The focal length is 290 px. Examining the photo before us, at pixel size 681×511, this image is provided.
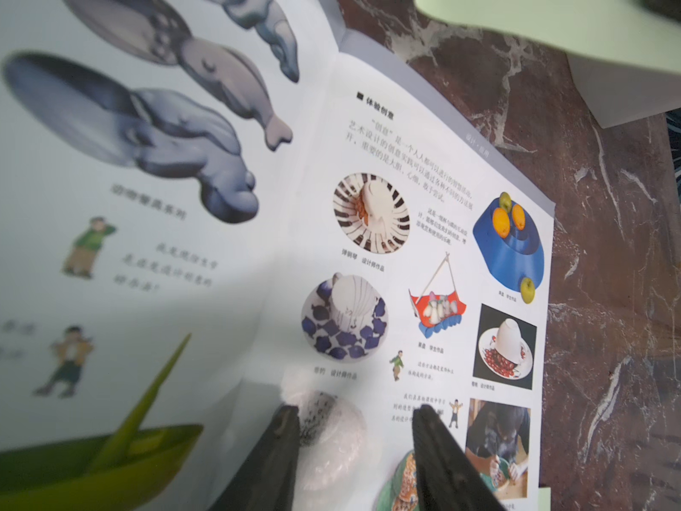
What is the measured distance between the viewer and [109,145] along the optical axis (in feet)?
0.27

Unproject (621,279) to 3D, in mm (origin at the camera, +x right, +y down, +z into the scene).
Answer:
(276, 22, 266)

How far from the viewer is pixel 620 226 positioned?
279 millimetres

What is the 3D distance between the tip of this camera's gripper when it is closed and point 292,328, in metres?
0.03

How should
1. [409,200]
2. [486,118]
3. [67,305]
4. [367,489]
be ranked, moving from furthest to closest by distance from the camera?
1. [486,118]
2. [409,200]
3. [367,489]
4. [67,305]

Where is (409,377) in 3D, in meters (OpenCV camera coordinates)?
(0.031, 0.051, 0.125)

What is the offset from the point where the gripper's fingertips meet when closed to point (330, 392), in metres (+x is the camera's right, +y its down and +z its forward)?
(-0.009, -0.002, 0.011)

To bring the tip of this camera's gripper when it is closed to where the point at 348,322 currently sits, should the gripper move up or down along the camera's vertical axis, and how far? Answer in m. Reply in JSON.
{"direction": "up", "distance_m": 0.025}

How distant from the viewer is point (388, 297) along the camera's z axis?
12.4cm

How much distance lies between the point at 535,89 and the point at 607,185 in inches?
5.54

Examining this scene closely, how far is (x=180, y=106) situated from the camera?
0.09 m

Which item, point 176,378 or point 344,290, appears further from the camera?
point 344,290

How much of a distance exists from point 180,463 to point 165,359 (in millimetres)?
28

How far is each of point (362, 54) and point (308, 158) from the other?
0.06 m

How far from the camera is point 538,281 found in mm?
189

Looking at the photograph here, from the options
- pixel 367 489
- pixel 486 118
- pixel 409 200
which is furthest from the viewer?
pixel 486 118

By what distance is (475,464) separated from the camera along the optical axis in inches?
5.53

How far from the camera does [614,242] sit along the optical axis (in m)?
0.27

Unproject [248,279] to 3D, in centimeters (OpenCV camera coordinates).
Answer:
(-3.0, 0.8, 9.6)

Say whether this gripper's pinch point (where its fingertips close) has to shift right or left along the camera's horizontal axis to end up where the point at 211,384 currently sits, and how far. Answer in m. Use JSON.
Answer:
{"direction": "left", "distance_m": 0.044}

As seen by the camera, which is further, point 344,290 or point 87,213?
point 344,290

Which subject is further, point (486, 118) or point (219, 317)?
point (486, 118)

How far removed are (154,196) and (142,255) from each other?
0.054 feet

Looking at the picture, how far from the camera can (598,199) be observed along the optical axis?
25.7 cm

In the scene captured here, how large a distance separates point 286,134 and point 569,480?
0.863 ft

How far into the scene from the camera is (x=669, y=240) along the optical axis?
1.207 ft

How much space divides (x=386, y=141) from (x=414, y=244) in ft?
0.15
